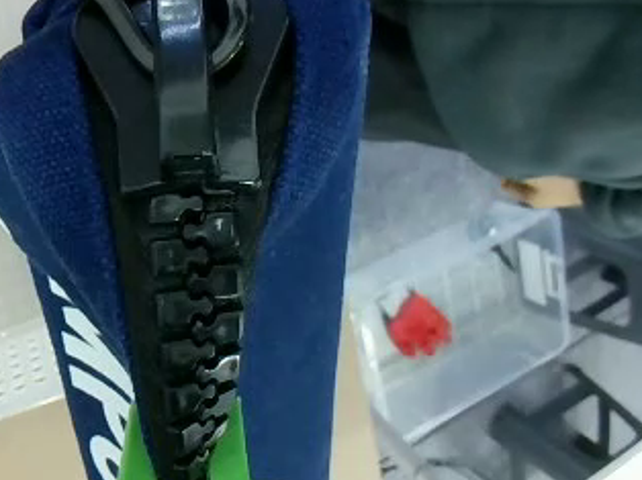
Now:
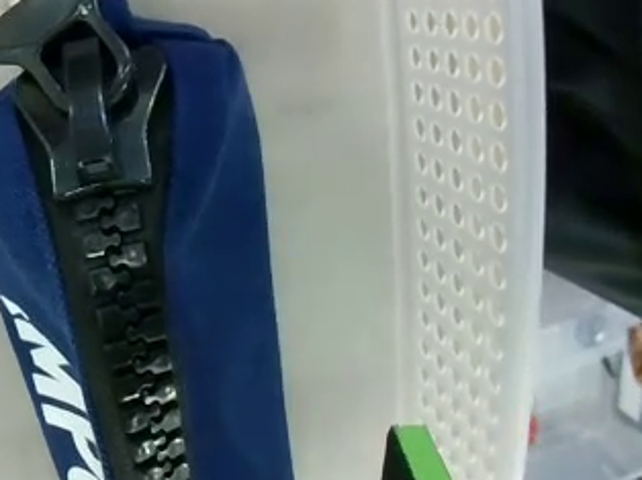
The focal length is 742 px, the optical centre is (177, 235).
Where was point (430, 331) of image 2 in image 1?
hidden
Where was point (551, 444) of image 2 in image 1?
[463, 344]
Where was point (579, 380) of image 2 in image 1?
[480, 279]
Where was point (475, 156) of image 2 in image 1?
out of view
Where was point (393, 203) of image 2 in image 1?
hidden
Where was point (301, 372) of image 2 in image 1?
hidden
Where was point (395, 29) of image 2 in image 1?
out of view
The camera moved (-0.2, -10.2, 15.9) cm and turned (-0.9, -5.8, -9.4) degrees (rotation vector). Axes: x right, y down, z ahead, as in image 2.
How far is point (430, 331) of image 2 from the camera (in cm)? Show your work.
Same point in image 1: hidden, so can't triangulate
Estimated depth ≈ 25.9 cm
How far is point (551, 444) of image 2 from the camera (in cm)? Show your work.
Same point in image 1: (463, 344)
Lens distortion: too large to triangulate
Estimated depth ≈ 138.3 cm
